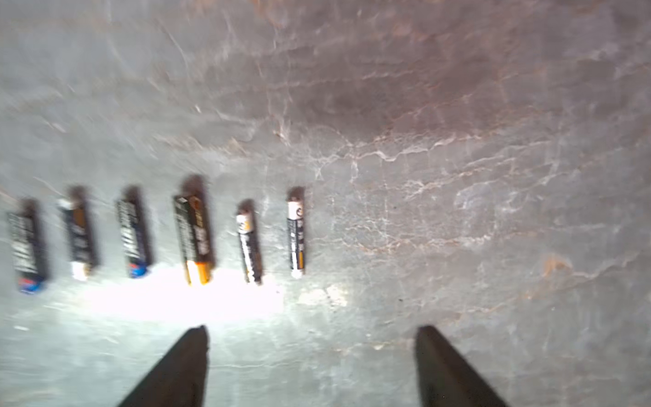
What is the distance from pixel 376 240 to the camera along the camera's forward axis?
0.196 metres

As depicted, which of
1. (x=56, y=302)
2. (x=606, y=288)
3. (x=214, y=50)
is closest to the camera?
(x=214, y=50)

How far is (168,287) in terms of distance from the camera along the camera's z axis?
184mm

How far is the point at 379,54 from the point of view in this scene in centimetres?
16.9

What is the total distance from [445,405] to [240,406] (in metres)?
0.171

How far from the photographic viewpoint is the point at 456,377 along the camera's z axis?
0.078 m

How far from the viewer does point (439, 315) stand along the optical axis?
0.216 metres

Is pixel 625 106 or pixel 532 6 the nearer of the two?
pixel 532 6

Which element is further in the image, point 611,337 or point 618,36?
point 611,337

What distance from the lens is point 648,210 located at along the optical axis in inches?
8.62

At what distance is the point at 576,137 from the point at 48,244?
31.8 centimetres

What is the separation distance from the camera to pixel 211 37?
0.503ft

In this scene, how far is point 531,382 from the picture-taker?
0.239 metres

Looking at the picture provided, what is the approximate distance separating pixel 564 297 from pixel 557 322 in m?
0.017

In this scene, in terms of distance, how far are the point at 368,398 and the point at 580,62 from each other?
237mm

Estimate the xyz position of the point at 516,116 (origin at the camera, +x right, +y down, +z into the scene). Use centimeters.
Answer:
(11.4, -5.0, 18.9)

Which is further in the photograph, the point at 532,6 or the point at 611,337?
the point at 611,337

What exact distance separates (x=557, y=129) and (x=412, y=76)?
98 millimetres

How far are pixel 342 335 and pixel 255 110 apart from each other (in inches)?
5.60

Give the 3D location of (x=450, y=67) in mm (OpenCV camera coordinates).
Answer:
(72, -74, 176)

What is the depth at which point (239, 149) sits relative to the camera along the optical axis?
17.0cm

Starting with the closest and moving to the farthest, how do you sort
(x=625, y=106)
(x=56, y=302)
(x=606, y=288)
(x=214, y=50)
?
(x=214, y=50) → (x=56, y=302) → (x=625, y=106) → (x=606, y=288)

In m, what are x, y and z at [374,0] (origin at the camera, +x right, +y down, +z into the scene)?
(0.026, -0.104, 0.161)
